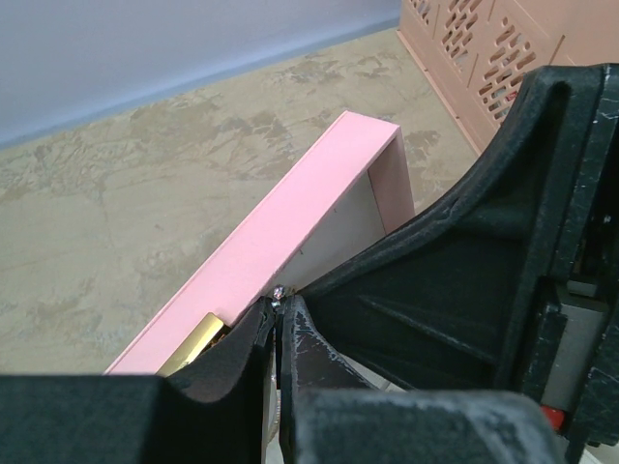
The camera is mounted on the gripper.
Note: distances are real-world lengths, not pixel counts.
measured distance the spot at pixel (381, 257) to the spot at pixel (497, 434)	98 millimetres
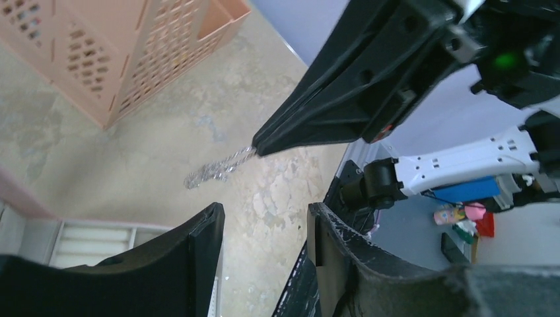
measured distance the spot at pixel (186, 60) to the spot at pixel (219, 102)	93 millimetres
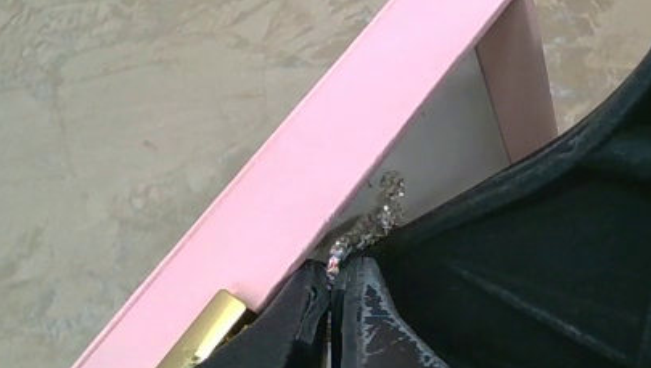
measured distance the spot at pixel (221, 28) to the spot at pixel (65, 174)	141 millimetres
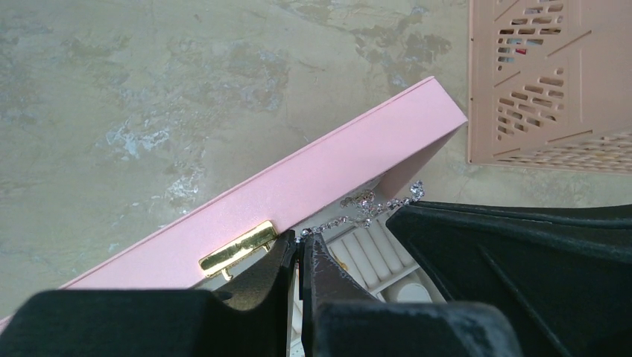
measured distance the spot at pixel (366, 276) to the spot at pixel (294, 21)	311 millimetres
